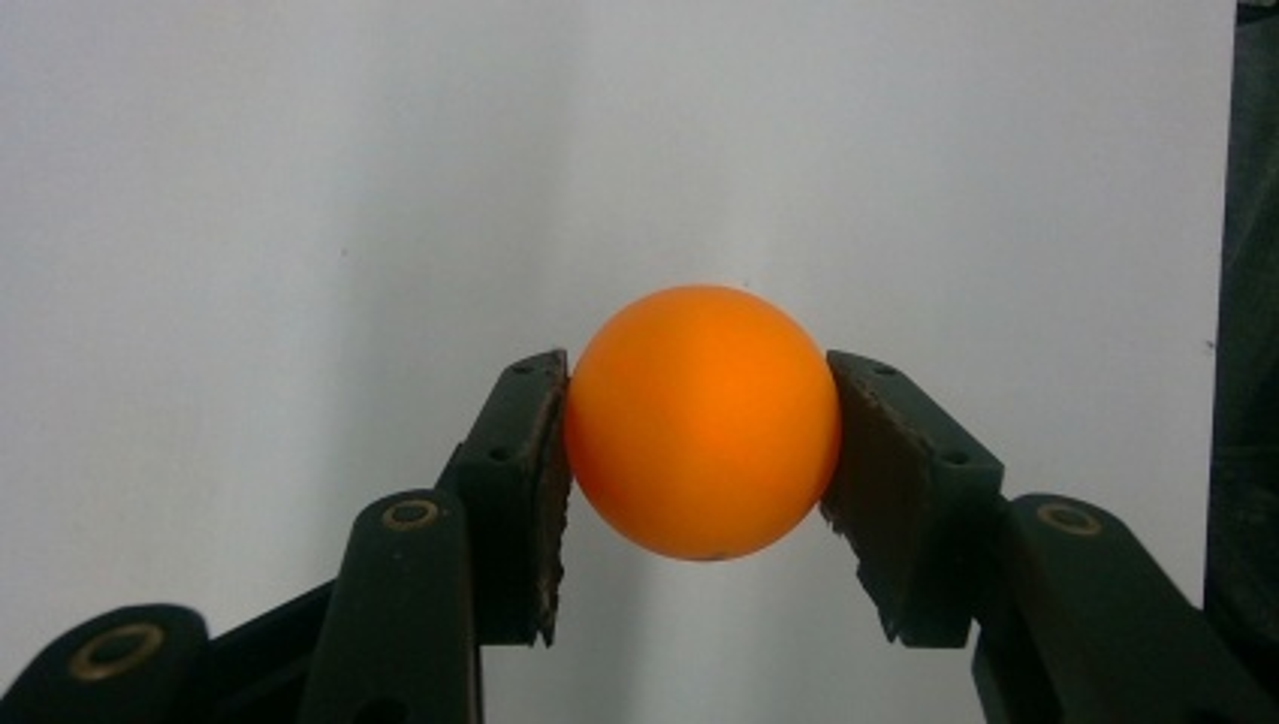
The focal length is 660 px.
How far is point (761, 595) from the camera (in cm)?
19.5
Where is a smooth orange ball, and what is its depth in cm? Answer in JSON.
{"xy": [704, 402], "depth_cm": 7.4}
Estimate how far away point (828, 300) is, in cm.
19.7
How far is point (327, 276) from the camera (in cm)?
21.5
